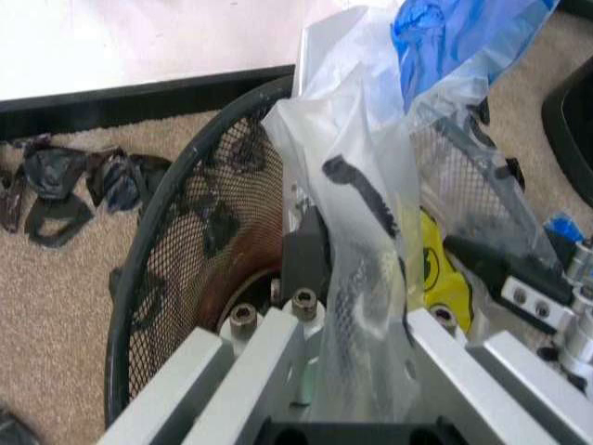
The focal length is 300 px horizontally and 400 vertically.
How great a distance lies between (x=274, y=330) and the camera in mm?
80

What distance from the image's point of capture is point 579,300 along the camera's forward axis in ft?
0.503

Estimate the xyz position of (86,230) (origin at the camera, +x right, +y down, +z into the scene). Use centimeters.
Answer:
(-25.7, 0.8, 36.6)

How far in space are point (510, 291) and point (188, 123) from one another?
1.331ft

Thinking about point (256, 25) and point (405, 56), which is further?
point (256, 25)

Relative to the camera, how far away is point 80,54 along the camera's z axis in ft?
1.088

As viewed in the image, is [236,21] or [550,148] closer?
[236,21]

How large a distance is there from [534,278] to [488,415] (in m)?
0.141

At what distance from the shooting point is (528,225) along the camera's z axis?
0.181 m

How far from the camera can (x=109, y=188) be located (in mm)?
384

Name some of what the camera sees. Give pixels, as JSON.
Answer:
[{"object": "mesh trash bin", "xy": [186, 241]}, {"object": "garbage bag", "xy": [367, 230]}]

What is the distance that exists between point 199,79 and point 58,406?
326 mm

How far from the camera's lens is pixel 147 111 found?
0.410 meters

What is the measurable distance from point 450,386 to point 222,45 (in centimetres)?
39.4

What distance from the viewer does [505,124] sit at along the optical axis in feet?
2.013

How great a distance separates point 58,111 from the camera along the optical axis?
1.212ft

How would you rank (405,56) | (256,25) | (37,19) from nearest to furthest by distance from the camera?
(405,56) → (37,19) → (256,25)

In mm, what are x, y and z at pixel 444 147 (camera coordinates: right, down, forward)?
(91, -35, 185)
